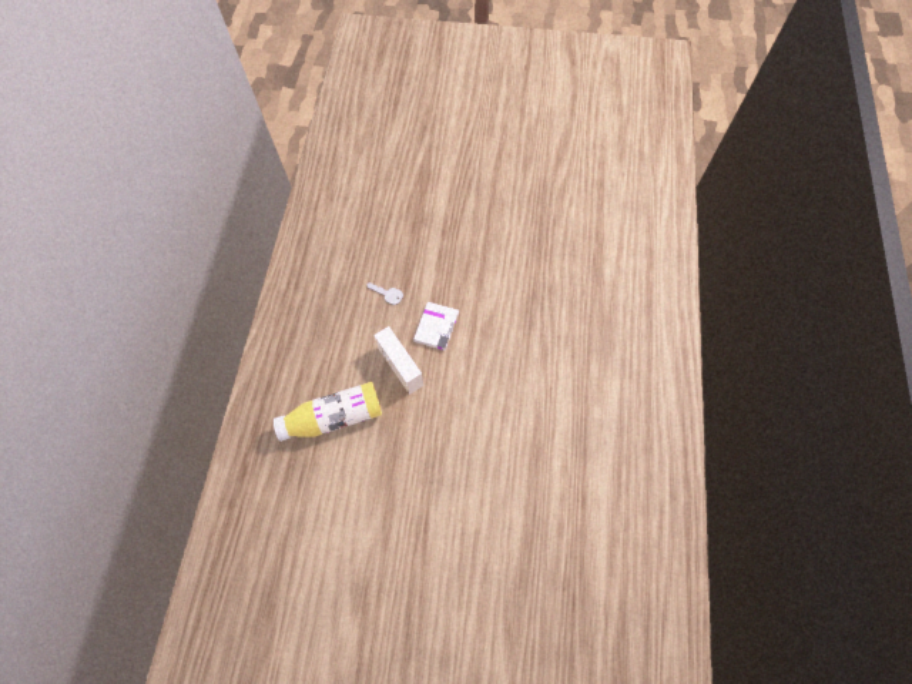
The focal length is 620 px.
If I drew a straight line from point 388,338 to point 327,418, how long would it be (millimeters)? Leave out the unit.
130
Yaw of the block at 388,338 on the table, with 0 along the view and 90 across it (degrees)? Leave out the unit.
32
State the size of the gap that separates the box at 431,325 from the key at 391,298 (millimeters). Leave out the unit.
39
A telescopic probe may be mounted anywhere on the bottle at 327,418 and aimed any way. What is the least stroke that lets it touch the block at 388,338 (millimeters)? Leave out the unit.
34
